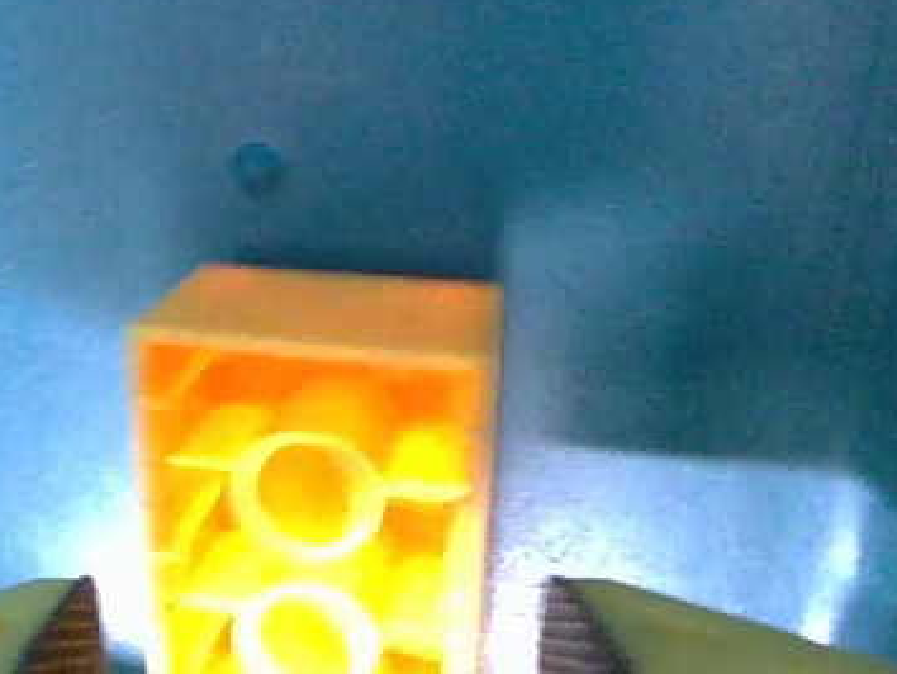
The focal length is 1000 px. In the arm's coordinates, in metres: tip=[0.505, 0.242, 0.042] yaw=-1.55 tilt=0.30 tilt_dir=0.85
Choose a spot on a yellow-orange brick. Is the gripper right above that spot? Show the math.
Yellow-orange brick: at (312, 528)
Where the gripper would land: (320, 625)
Gap right in the image ~ 0.000 m
Gap up in the image ~ 0.010 m
Image right, in the arm's axes = (cos(yaw), sin(yaw)) = (cos(-1.55), sin(-1.55)) = (0.021, -1.000)
Image up, in the arm's axes = (-sin(yaw), cos(yaw)) = (1.000, 0.021)
Move = gap right * image right + gap up * image up = 0.000 * (0.021, -1.000) + 0.010 * (1.000, 0.021) = (0.010, 0.000) m
Target = tip + move = (0.505, 0.242) + (0.010, 0.000) = (0.515, 0.242) m
Distance to move = sqrt(0.010**2 + 0.000**2) = 0.010 m
Lined up (within 0.02 m)? 0.010 < 0.02, so yes
